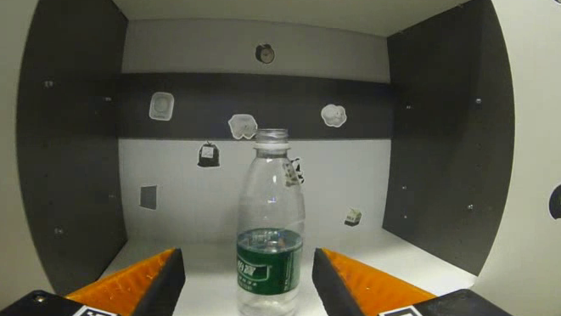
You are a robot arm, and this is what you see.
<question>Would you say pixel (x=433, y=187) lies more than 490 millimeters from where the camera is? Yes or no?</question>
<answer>no</answer>
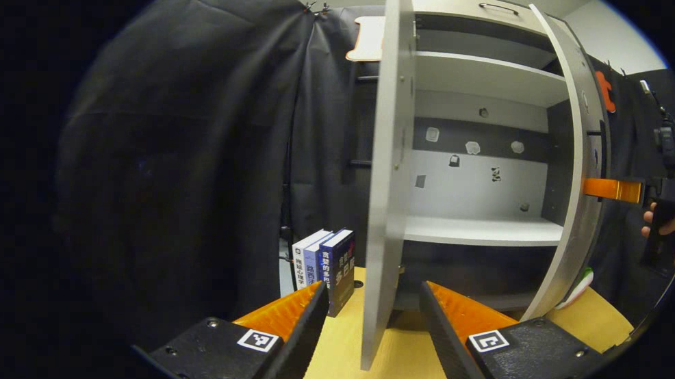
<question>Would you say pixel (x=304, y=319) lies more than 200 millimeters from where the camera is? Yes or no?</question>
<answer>no</answer>
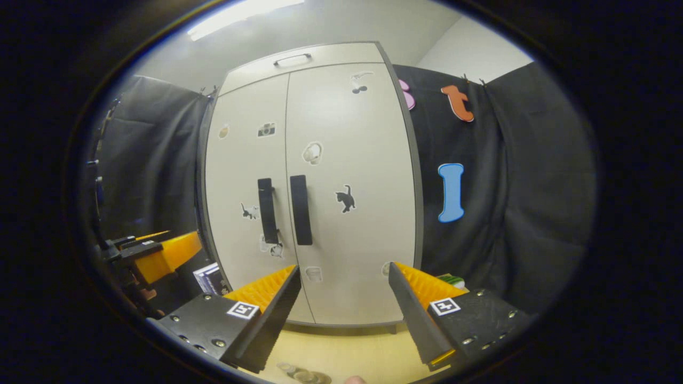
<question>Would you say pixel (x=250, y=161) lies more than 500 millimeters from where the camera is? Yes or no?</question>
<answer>no</answer>
